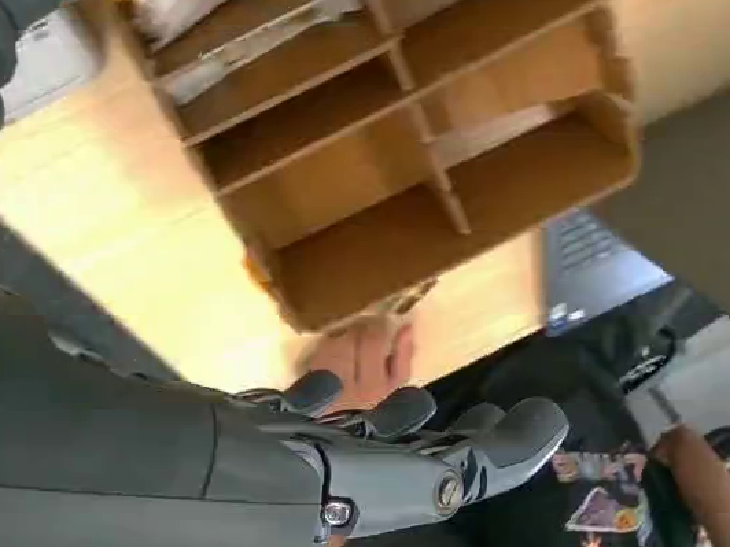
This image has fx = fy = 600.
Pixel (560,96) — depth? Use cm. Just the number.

32.6

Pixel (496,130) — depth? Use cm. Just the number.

36.6

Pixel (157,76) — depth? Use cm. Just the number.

25.3

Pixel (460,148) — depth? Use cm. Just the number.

36.6

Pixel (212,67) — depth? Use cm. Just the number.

28.1

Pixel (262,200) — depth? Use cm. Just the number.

33.4

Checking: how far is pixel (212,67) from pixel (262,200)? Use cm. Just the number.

7.9

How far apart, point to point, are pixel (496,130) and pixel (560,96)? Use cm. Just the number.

5.0

